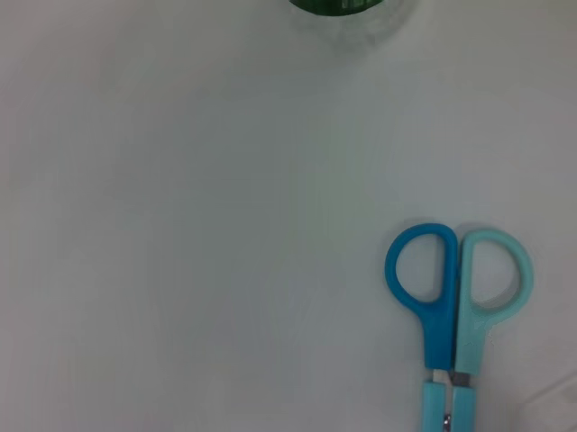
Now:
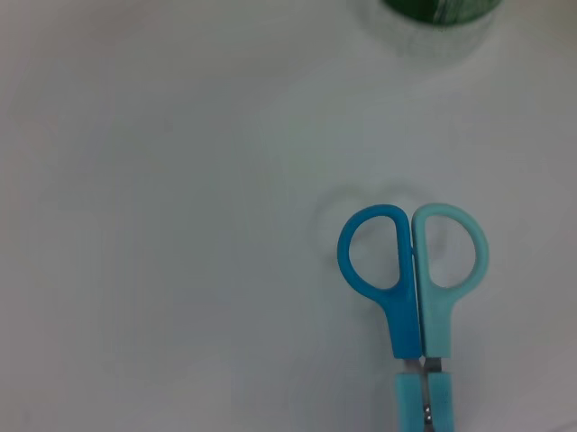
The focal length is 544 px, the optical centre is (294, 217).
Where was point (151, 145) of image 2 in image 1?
[119, 183]
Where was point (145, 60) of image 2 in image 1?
[99, 103]
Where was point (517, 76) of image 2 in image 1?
[457, 26]
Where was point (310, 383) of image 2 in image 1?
[305, 379]
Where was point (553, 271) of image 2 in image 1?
[526, 221]
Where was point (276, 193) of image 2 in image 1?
[240, 202]
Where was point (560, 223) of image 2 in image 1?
[526, 170]
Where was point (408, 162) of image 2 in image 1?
[361, 143]
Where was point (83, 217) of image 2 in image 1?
[74, 263]
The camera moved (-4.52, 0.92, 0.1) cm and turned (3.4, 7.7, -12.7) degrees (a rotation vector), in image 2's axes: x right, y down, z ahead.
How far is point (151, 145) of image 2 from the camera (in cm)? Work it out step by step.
Same point in image 1: (119, 183)
Lens distortion: small
Corrected for the turn = (119, 183) rotated by (-3.4, -7.7, 12.7) degrees = (45, 166)
Parallax in x = 45 - 151 = -106 px
Pixels from centre = 45 - 294 = -249 px
Depth = (focal length · move right - pixels from centre · move ahead) / parallax = (544 · (-4.52) - (-249) · 0.1) / (-106) = (-2458.88 - (-24.9)) / (-106) = -2433.98 / (-106) = 23.0 cm
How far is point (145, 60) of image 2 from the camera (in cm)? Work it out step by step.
Same point in image 1: (99, 103)
Lens distortion: small
Corrected for the turn = (99, 103) rotated by (-3.4, -7.7, 12.7) degrees = (44, 81)
Parallax in x = 44 - 145 = -101 px
Pixels from centre = 44 - 294 = -250 px
Depth = (focal length · move right - pixels from centre · move ahead) / parallax = (544 · (-4.52) - (-250) · 0.1) / (-101) = (-2458.88 - (-25)) / (-101) = -2433.88 / (-101) = 24.1 cm
